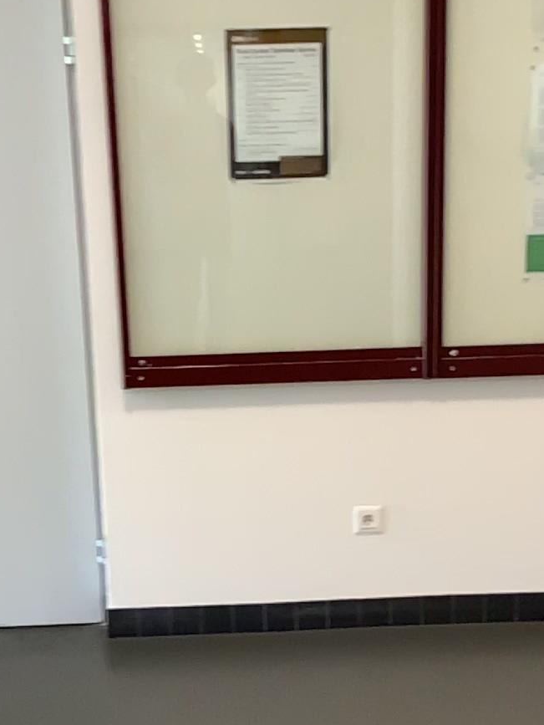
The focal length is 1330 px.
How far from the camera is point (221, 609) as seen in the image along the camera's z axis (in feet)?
13.5

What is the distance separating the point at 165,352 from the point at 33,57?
3.00 feet

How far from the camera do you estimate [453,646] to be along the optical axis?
3921mm

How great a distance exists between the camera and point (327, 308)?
3903mm

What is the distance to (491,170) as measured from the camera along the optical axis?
3843 mm

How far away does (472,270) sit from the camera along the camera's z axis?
3.90 metres

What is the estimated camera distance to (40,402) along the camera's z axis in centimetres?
404

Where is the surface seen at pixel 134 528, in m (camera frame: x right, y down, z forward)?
(-0.42, 0.50, 4.02)

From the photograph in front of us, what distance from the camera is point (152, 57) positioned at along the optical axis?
3751 millimetres

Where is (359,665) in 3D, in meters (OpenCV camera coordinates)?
(0.25, 0.88, 3.81)

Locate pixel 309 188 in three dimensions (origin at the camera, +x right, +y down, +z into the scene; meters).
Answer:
(0.11, -0.49, 3.83)

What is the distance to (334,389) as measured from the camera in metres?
3.96

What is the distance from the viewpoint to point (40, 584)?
4161 mm
